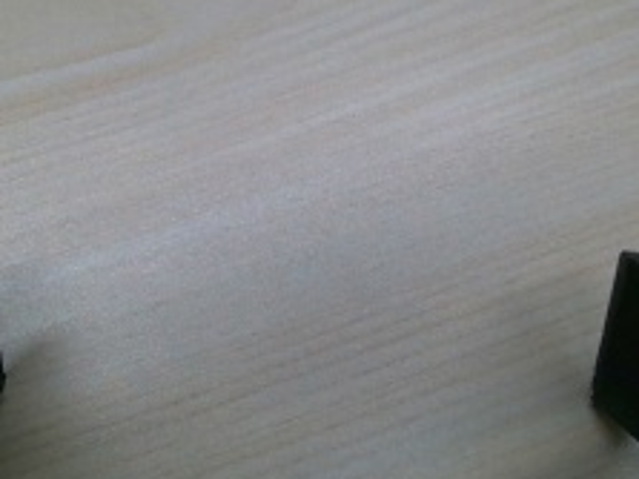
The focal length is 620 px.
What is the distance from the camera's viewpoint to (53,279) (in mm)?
104

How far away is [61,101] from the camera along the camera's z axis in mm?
120

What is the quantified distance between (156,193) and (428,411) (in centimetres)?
6.1

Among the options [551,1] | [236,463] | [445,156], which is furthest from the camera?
[551,1]

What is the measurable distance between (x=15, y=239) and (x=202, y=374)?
4.2 centimetres

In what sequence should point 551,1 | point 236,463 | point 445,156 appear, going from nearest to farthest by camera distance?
point 236,463 → point 445,156 → point 551,1

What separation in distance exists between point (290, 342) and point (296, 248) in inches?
0.68

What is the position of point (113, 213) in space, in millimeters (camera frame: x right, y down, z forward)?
(-38, -5, 110)

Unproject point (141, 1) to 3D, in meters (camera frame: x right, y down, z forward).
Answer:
(-0.039, -0.052, 0.133)

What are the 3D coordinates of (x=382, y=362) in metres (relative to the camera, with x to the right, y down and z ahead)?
(0.010, 0.020, 0.104)

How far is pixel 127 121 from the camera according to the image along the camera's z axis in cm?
11.9

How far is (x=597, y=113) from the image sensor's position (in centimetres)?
13.2

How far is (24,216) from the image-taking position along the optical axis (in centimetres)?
10.8

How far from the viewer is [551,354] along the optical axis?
4.25 inches

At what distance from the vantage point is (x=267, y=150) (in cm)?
12.0

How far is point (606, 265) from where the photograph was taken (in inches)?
4.59

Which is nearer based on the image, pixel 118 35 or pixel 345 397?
pixel 345 397

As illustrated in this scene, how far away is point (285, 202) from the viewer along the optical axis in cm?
11.5

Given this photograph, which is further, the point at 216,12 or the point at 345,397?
the point at 216,12

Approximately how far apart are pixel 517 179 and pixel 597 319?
29 millimetres

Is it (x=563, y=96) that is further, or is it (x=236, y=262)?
(x=563, y=96)

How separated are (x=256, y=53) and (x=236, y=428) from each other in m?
0.076
